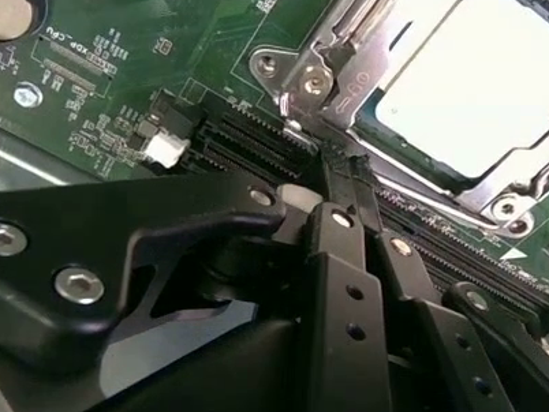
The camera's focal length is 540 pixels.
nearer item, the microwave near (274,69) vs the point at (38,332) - Not visible
depth reading for the point at (14,7) - 13.7 cm
cpu position in the image - (488,72)
